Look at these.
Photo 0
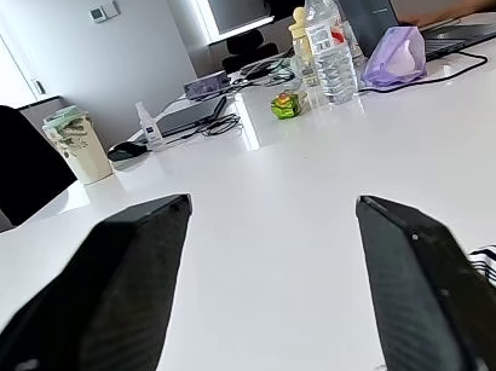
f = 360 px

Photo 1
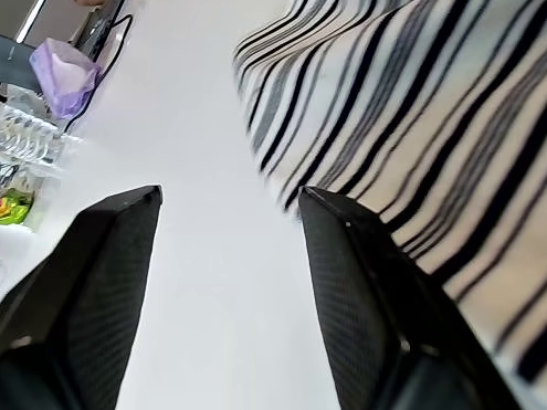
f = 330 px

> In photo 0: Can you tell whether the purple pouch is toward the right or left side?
right
